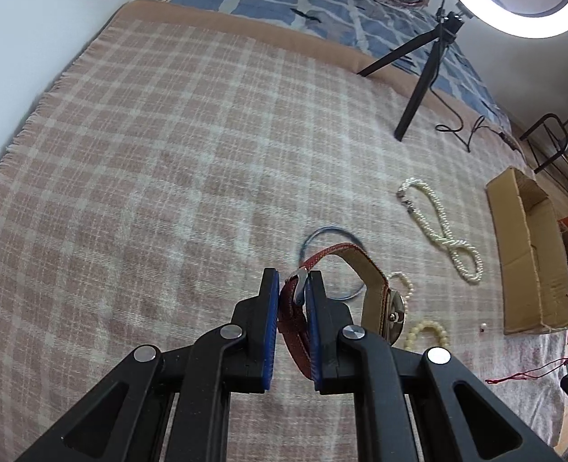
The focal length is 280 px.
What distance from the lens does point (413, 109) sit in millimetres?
334

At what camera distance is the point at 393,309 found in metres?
0.120

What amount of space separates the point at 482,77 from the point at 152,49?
1.982m

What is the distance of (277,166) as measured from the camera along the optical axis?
0.270 m

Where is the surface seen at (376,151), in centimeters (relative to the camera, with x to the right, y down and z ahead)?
(11.5, -9.8, 32.6)

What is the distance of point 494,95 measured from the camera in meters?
1.392

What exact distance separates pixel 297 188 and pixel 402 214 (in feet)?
0.410

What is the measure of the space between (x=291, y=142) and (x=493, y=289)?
327mm

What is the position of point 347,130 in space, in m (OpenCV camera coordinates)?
(0.079, -0.124, 0.323)

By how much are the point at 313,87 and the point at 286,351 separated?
0.321m

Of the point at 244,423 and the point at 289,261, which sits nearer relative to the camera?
the point at 244,423

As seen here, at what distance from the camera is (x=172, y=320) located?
7.49 inches

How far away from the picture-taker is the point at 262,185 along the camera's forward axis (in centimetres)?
25.6

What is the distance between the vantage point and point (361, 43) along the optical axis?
1.608ft

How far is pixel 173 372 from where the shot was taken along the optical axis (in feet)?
0.223

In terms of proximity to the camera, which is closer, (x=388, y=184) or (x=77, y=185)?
(x=77, y=185)

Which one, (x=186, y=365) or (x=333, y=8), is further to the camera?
(x=333, y=8)
